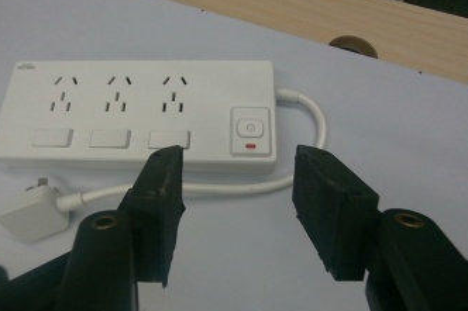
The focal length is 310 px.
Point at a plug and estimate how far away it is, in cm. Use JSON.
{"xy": [33, 218], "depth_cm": 20.4}
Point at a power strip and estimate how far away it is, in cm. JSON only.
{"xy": [93, 113], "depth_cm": 23.0}
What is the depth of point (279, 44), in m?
0.27
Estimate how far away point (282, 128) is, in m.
0.24
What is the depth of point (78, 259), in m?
0.06
